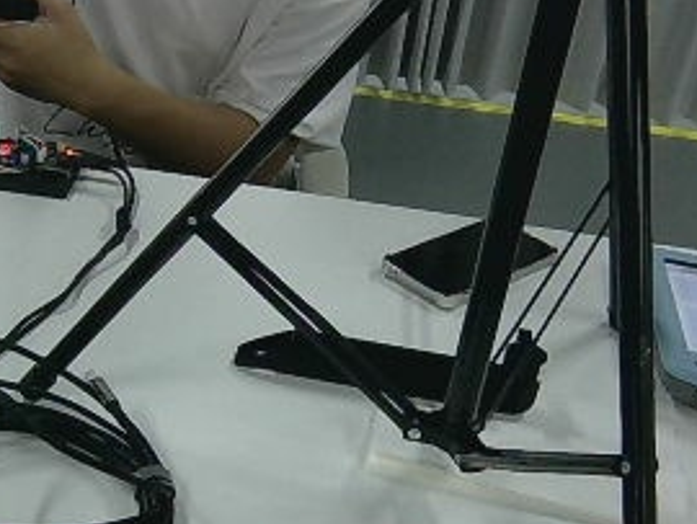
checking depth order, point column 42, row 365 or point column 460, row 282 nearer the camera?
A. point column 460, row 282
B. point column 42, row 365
B. point column 42, row 365
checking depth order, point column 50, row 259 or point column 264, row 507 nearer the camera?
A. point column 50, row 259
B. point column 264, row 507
B. point column 264, row 507
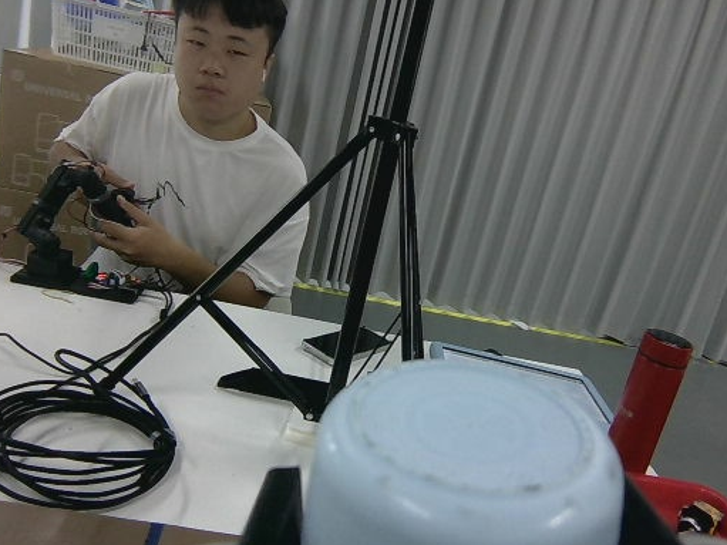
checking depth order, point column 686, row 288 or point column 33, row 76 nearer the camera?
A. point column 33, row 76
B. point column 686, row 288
A. point column 33, row 76
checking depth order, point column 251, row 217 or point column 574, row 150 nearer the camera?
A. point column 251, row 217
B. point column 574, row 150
A. point column 251, row 217
